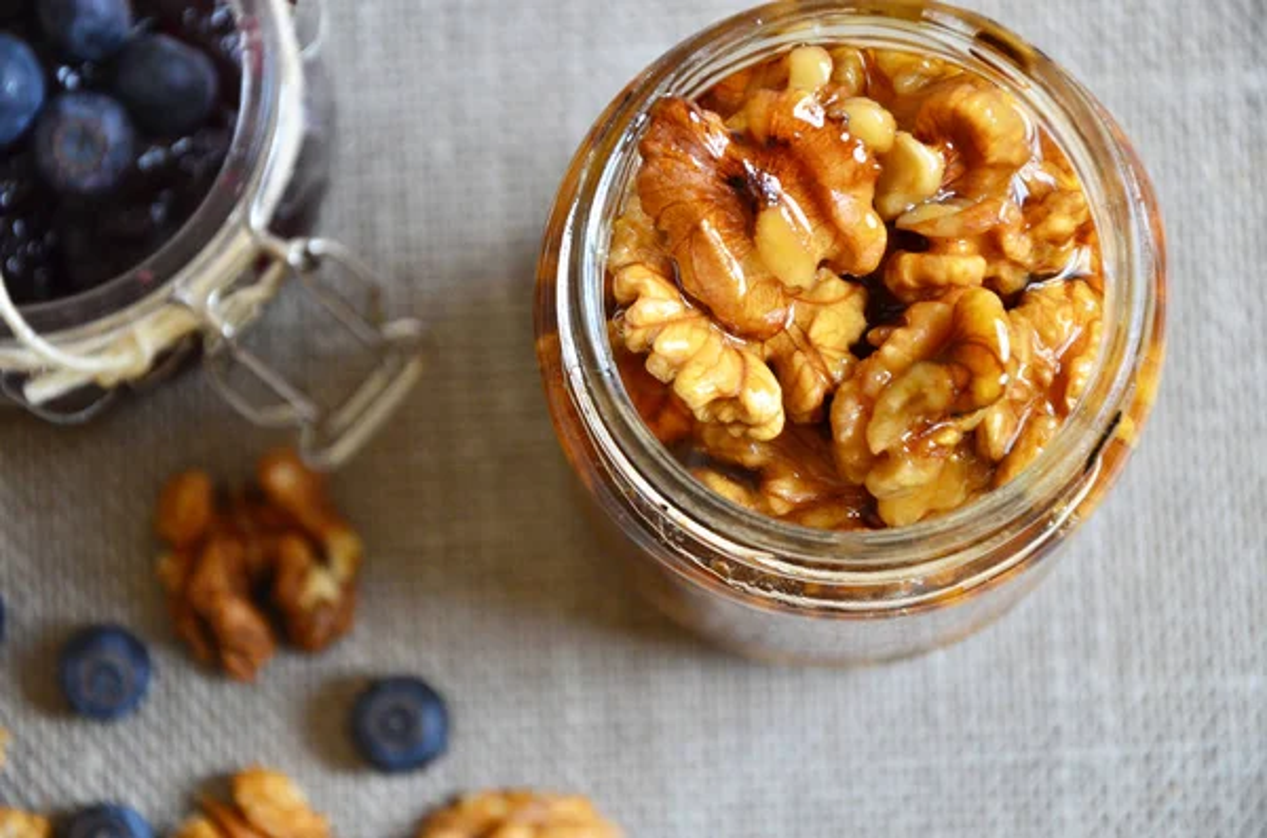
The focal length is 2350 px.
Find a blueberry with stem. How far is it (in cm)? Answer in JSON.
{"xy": [85, 144], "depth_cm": 31.3}
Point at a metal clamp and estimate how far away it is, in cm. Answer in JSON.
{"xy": [294, 402], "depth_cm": 35.2}
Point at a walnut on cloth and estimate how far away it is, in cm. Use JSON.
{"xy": [256, 564], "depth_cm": 35.8}
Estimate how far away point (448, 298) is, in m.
0.359
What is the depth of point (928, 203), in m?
0.288
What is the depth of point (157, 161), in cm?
31.9
